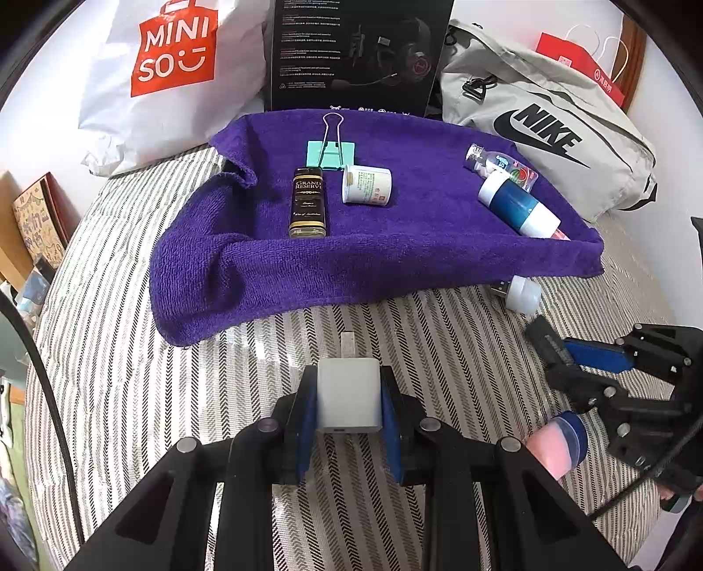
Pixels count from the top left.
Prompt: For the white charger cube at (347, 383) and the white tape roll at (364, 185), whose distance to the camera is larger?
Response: The white tape roll.

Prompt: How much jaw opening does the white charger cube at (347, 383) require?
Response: Just about 2.4 cm.

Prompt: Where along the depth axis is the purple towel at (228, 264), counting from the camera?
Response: It's roughly 11.3 cm from the lens.

